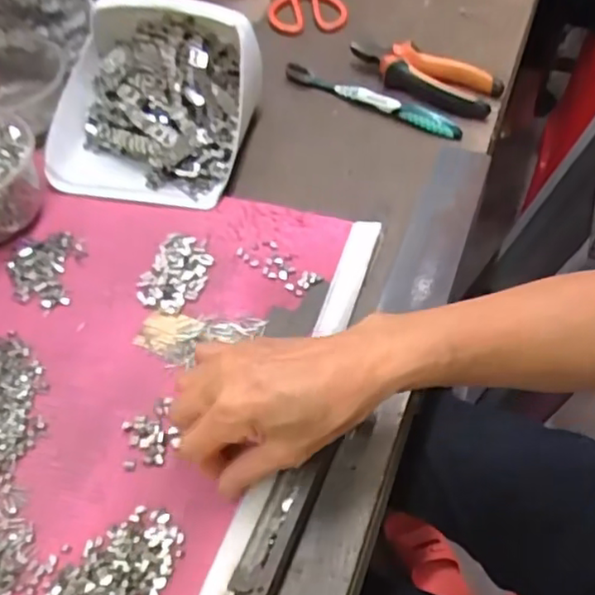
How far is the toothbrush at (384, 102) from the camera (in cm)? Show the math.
Opposite edges: (285, 68), (462, 134)
Actual size across the view ≈ 17.8 cm
Size in pixels = √((462 - 285)² + (134 - 68)²) = 189 px
Focal length ≈ 630 px
Depth = focal length × actual size / size in pixels = 630 × 17.8 / 189 = 59.3 cm
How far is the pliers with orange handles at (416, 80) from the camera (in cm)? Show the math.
Opposite edges: (350, 45), (491, 107)
Actual size across the view ≈ 14.9 cm
Size in pixels = √((491 - 350)² + (107 - 45)²) = 154 px
Depth = focal length × actual size / size in pixels = 630 × 14.9 / 154 = 61.0 cm
